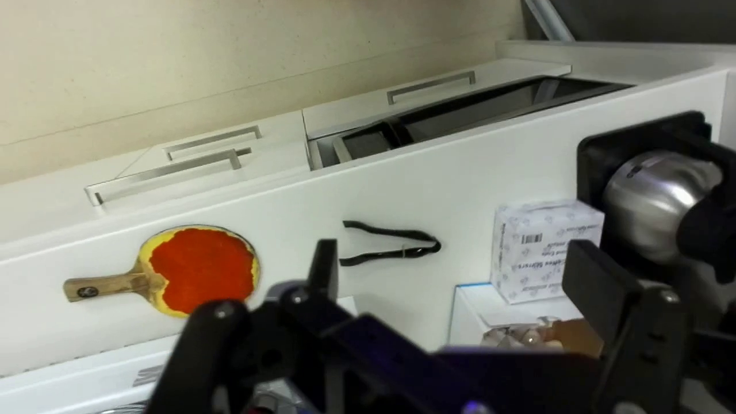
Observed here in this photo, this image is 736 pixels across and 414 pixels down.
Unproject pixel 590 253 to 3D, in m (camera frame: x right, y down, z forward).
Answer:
(0.074, 0.015, 0.142)

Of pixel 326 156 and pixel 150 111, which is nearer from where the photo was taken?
pixel 326 156

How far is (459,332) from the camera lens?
0.731 metres

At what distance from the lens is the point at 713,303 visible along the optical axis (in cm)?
66.2

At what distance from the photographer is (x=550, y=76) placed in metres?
1.090

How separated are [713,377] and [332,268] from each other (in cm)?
11.0

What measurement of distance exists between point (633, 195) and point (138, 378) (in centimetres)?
76.1

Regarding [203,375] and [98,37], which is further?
[98,37]

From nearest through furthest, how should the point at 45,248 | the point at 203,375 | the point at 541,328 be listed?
the point at 203,375 → the point at 45,248 → the point at 541,328

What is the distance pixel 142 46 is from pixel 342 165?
3.388 ft

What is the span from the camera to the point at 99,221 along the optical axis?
59.6 cm

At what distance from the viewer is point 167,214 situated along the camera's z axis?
58.5 centimetres

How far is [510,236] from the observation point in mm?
661

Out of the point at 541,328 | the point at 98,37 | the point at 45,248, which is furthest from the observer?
the point at 98,37

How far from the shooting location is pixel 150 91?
4.459ft

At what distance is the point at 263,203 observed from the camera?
60.7 cm

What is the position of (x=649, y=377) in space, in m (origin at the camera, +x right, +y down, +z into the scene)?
(0.052, 0.031, 0.078)

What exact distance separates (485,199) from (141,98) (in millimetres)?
1193

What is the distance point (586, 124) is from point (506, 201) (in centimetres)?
17.2

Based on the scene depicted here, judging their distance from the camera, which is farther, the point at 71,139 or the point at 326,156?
the point at 71,139

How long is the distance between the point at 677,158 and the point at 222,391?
2.524 ft

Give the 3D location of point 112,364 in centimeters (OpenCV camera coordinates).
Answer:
(-35.1, 21.3, 57.4)

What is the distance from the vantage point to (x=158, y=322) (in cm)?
64.2
